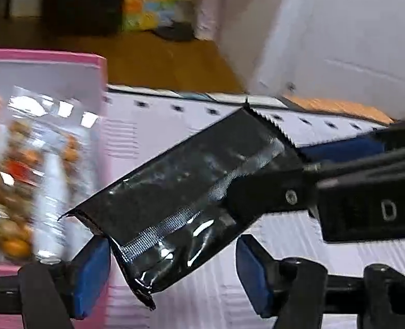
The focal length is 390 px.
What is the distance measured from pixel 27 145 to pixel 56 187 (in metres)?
0.08

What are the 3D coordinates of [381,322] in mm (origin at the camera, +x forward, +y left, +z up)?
(69, -37, -32)

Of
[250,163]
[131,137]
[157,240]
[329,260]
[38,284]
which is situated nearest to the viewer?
[38,284]

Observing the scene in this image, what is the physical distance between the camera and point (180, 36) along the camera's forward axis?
1.80m

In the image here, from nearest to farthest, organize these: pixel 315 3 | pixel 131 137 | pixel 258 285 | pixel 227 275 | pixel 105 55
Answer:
pixel 258 285, pixel 227 275, pixel 131 137, pixel 315 3, pixel 105 55

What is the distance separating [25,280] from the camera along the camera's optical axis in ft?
0.29

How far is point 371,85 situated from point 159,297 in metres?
1.64

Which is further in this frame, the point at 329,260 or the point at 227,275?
the point at 329,260

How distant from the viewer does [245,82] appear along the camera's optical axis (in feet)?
5.27

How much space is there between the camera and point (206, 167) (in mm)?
177

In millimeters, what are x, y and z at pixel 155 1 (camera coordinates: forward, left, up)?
(1696, 214, 769)

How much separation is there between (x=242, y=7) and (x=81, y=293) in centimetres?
168.1

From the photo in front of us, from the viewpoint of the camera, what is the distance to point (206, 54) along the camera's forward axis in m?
1.77

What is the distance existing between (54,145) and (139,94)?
0.852 feet

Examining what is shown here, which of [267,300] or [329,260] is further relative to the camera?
[329,260]

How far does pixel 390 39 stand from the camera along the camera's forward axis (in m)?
1.51

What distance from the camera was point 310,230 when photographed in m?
0.46

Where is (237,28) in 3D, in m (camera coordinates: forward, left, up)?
(1.657, -0.164, 0.608)

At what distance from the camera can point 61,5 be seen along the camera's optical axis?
143.9 cm

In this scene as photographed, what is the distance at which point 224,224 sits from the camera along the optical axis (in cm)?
16.0

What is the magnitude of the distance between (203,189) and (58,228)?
0.15 metres

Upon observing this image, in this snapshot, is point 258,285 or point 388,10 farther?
point 388,10

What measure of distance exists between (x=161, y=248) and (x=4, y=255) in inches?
7.63
